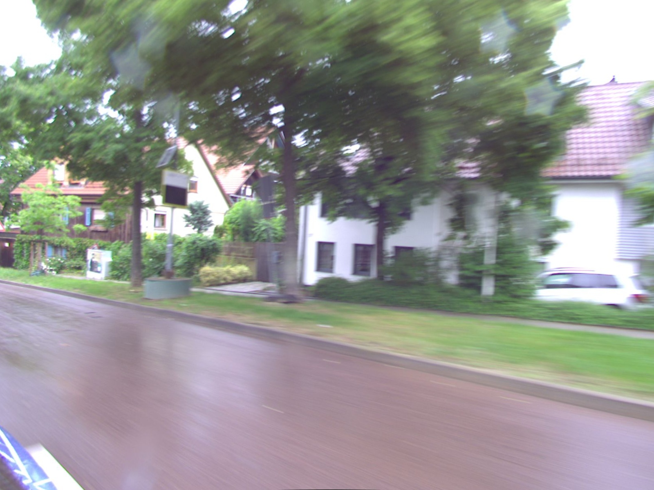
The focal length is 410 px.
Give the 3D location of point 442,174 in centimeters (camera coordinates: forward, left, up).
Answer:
(1182, -336, 199)

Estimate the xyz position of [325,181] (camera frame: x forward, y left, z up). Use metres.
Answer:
(15.18, 0.06, 2.29)

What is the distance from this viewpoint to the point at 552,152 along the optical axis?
963 cm

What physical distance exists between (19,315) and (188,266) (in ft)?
32.4

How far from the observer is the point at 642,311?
29.0 ft

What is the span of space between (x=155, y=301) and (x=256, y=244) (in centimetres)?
1108

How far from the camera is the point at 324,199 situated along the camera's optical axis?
15.9m

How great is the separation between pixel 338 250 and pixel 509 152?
383 inches

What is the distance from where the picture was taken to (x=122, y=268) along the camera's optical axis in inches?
886

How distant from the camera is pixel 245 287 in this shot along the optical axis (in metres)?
18.3

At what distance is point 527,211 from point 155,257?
16.6 metres

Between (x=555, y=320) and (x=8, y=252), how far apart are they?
1463 inches

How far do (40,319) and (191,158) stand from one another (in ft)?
33.8

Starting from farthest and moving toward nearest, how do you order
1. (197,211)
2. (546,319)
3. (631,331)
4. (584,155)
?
1. (197,211)
2. (584,155)
3. (546,319)
4. (631,331)

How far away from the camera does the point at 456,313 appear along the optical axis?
423 inches

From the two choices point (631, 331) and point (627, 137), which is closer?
point (631, 331)

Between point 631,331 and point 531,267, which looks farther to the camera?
point 531,267

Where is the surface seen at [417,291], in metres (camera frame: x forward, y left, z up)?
(12.08, -2.67, -1.34)

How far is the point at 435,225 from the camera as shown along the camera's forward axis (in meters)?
17.0

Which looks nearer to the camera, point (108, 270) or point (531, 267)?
point (531, 267)

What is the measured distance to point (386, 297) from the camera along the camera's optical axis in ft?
41.0

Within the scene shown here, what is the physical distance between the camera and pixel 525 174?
33.4 feet

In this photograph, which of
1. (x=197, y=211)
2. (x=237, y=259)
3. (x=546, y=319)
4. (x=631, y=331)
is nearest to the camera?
(x=631, y=331)
